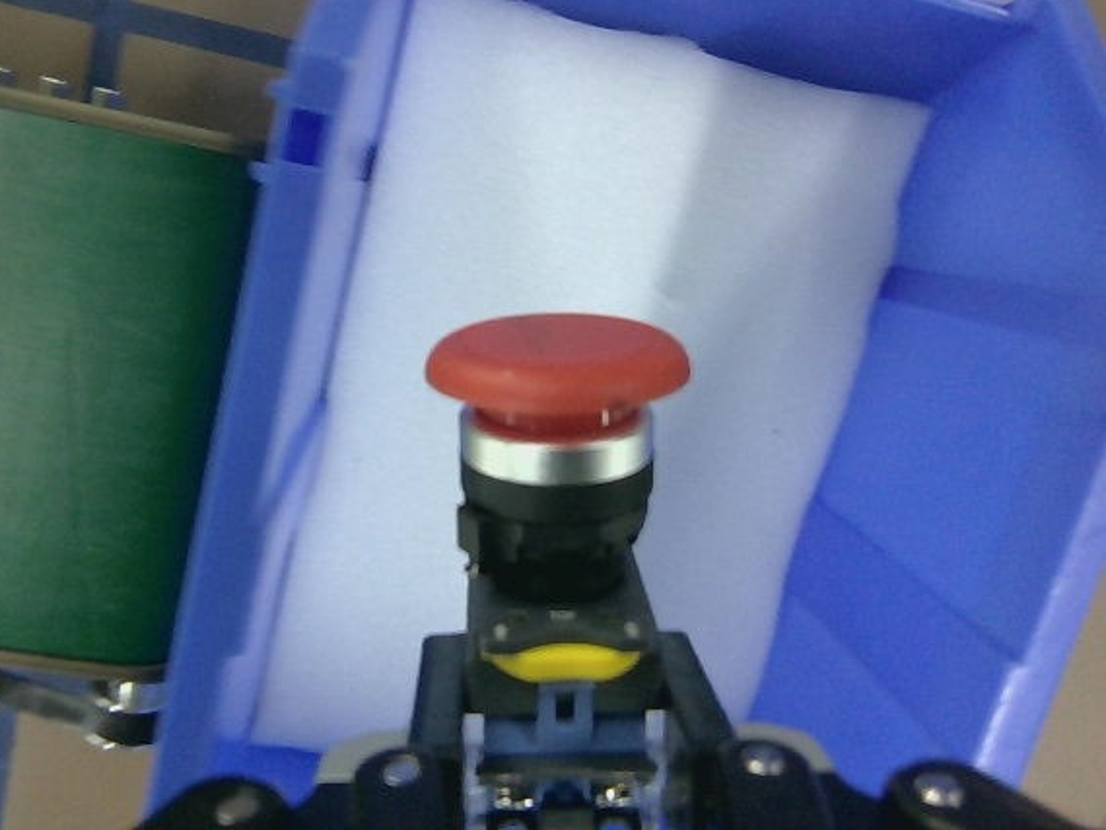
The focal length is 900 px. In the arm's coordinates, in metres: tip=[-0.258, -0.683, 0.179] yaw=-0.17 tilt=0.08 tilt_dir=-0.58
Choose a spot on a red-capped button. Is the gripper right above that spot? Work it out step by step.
Red-capped button: at (543, 374)
Where the gripper would land: (556, 695)
Error right in the picture ≈ -0.004 m
Error up in the picture ≈ 0.060 m
Picture right, in the arm's axes = (cos(yaw), sin(yaw)) = (cos(-0.17), sin(-0.17)) = (0.986, -0.169)
Picture up, in the arm's axes = (-sin(yaw), cos(yaw)) = (0.169, 0.986)
Move = error right · picture right + error up · picture up = -0.004 · (0.986, -0.169) + 0.060 · (0.169, 0.986) = (0.006, 0.060) m
New position = tip + move = (-0.258, -0.683) + (0.006, 0.060) = (-0.252, -0.623) m
Length of the move = √(0.006² + 0.060²) = 0.060 m
Lined up (within 0.02 m)? 0.060 ≥ 0.02, so no
